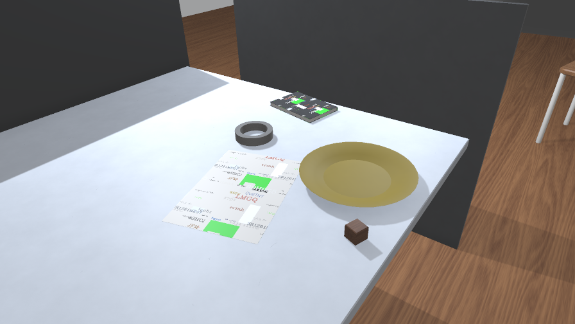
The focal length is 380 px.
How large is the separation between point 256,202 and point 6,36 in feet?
2.87

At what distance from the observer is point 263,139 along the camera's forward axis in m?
1.02

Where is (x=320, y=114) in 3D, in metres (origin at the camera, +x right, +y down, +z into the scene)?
(0.099, -0.142, 1.150)

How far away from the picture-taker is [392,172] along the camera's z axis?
888mm

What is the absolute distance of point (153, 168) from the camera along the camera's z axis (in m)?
0.94

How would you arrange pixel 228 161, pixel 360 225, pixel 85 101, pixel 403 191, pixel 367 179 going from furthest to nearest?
pixel 85 101 > pixel 228 161 > pixel 367 179 > pixel 403 191 > pixel 360 225

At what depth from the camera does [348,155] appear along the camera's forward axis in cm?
95.4

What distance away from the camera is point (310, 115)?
114.2 cm

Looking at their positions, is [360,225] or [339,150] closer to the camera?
[360,225]

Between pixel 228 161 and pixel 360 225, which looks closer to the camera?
pixel 360 225

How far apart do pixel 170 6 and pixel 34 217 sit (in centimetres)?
97.0

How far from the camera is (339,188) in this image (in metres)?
0.84

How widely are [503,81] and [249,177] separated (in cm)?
88.4

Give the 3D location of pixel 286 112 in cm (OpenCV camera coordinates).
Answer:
(-0.3, -15.3, 119.1)

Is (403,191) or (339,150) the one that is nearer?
(403,191)

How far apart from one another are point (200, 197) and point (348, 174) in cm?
33.8

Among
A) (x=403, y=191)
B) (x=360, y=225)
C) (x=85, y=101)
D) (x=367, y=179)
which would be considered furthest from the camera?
(x=85, y=101)

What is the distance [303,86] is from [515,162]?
132.7 centimetres

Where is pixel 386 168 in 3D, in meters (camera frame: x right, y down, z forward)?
(0.233, 0.016, 0.905)

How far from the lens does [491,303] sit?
4.510 ft

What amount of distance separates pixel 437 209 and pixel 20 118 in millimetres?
1514

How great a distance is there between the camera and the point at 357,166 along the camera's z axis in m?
0.92

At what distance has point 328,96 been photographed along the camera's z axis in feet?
5.40
